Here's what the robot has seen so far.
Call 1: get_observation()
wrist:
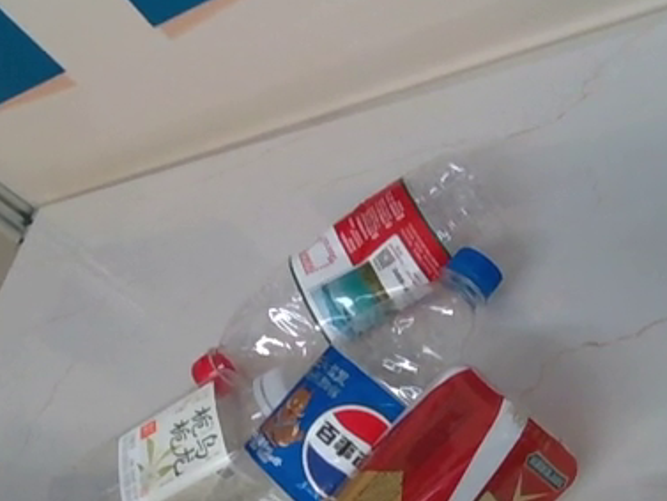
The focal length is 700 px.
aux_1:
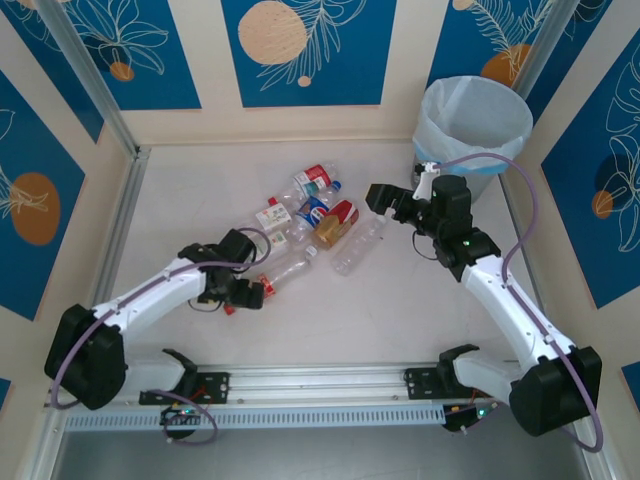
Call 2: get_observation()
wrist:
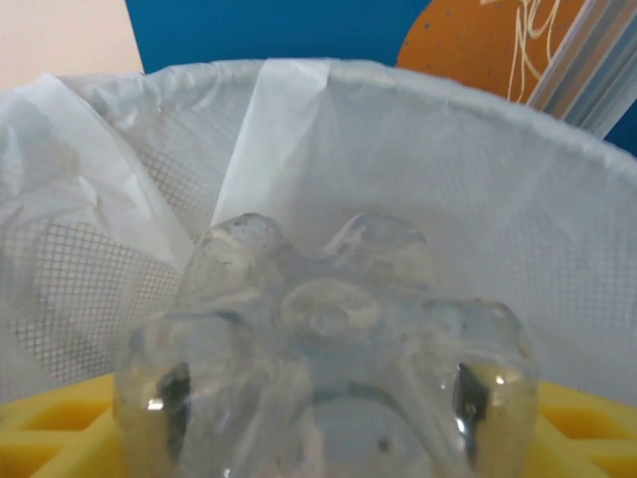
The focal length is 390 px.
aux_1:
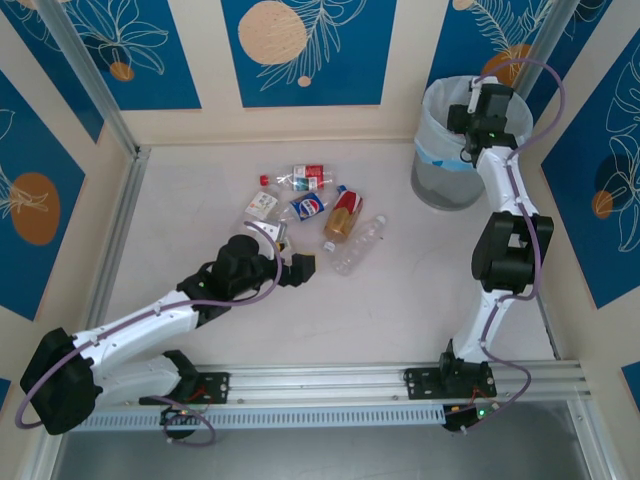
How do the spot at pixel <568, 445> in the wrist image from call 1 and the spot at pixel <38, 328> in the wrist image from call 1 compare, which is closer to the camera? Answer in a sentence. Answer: The spot at pixel <568, 445> in the wrist image from call 1 is closer to the camera.
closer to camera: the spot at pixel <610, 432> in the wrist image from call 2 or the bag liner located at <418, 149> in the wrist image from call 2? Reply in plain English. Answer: Going with the spot at pixel <610, 432> in the wrist image from call 2.
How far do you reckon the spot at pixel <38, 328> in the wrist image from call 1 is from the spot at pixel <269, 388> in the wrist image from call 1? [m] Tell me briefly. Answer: The distance is about 0.380 metres.
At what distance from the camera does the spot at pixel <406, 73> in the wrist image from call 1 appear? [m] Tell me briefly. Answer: Roughly 0.586 metres.
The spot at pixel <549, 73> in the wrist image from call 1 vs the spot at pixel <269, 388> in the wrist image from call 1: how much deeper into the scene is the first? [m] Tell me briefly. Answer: Looks like 0.091 metres.
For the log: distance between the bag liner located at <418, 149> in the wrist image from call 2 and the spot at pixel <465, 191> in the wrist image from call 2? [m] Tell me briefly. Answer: roughly 0.027 metres
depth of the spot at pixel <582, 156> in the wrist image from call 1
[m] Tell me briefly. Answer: It's about 0.443 metres away.
